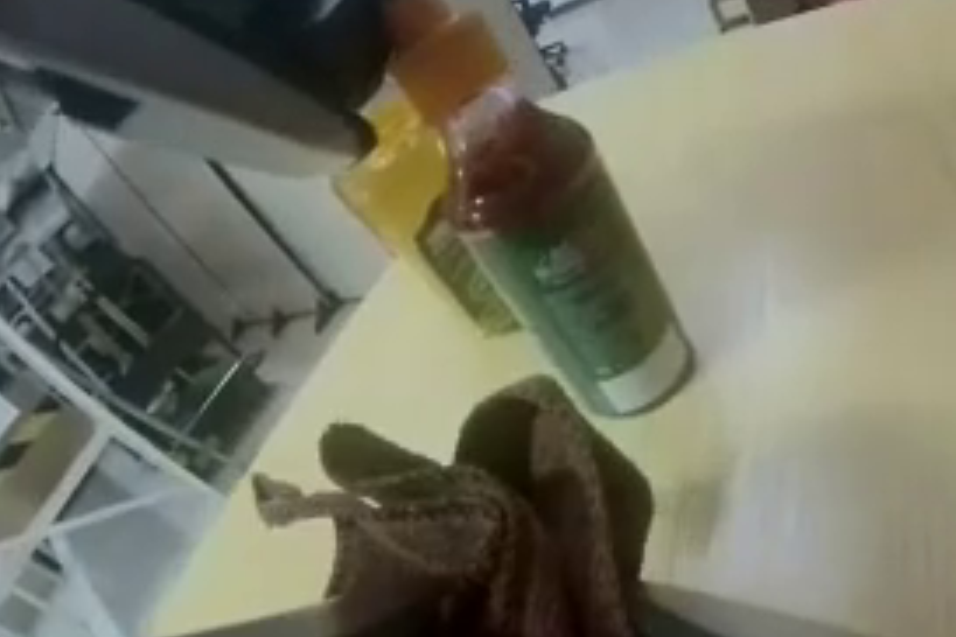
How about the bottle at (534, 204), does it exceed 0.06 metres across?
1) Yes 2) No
2)
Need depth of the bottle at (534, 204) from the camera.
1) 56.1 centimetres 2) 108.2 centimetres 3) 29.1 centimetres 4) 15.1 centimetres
4)
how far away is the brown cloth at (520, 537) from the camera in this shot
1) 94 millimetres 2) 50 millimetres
1)
